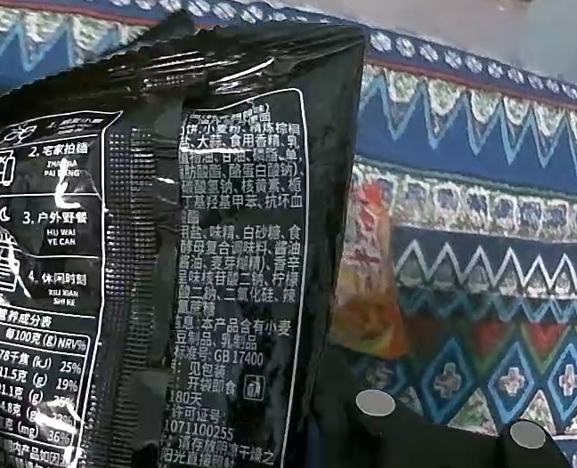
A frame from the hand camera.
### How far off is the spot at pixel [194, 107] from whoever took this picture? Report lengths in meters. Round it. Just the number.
0.09

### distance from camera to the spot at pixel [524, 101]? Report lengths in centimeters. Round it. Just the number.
28

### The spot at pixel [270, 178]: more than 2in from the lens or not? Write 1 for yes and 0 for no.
1

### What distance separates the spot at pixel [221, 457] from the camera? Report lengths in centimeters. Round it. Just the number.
8

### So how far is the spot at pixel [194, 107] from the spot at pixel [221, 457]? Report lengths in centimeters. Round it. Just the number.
6

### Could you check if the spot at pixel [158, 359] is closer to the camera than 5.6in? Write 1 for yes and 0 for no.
1

